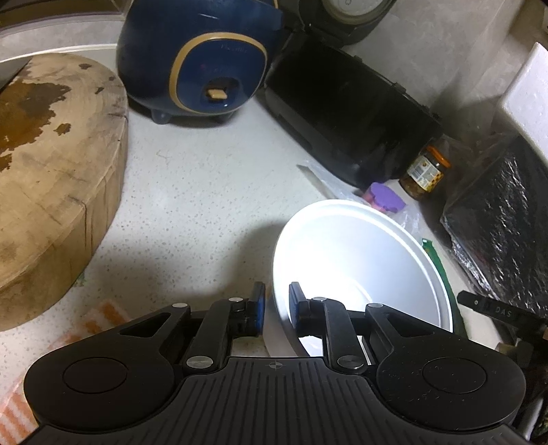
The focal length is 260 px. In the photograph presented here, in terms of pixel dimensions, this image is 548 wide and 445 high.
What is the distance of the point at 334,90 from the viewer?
1.083 feet

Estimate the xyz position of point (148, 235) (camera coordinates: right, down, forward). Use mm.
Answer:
(-103, 8, 193)

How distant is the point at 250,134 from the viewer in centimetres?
36.4

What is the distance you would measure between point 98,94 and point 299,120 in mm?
295

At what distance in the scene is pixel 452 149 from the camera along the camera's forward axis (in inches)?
19.10

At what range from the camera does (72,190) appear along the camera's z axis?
0.13 meters

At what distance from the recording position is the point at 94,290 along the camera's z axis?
144mm

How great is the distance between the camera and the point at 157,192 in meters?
0.22

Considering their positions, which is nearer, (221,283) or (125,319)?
(125,319)

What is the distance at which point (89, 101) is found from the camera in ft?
0.59

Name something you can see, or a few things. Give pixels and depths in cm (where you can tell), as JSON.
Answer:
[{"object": "blue appliance", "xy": [195, 58], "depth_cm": 21.2}, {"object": "white paper cup", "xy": [360, 260], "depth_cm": 20.5}, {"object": "thick wooden chopping block", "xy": [51, 178]}]

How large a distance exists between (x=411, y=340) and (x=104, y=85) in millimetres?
327

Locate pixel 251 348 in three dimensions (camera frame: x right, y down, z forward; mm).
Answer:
(-15, 84, 161)

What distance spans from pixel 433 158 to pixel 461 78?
0.764 ft

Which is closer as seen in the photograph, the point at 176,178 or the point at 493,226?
the point at 176,178

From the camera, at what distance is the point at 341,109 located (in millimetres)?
334

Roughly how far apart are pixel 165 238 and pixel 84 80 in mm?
216

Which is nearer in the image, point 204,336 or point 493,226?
point 204,336
